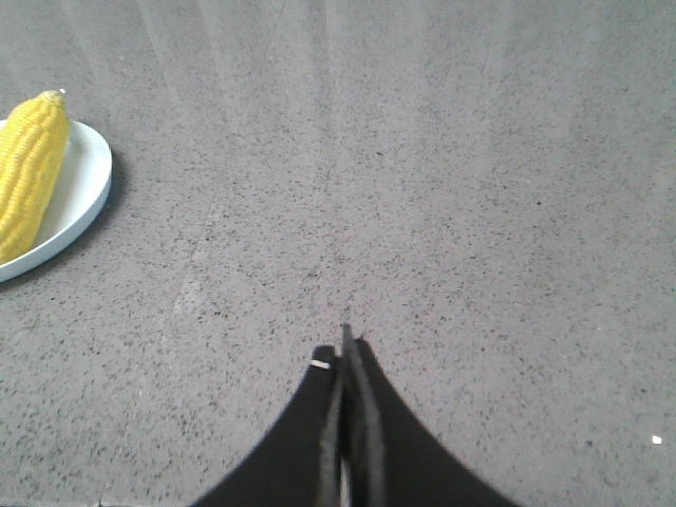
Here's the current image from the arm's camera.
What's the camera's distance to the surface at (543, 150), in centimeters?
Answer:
roughly 40.7 cm
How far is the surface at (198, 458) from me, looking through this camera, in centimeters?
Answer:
roughly 25.8 cm
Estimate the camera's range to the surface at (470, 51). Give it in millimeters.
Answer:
roughly 522 mm
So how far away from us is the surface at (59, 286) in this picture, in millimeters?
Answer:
roughly 340 mm
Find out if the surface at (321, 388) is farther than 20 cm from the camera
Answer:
no
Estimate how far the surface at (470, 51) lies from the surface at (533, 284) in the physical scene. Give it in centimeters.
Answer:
roughly 29.7 cm
